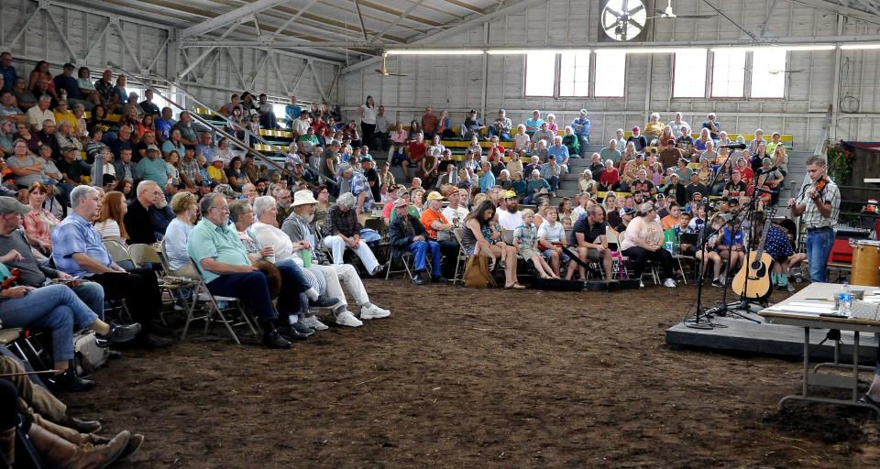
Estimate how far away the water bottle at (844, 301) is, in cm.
461.7
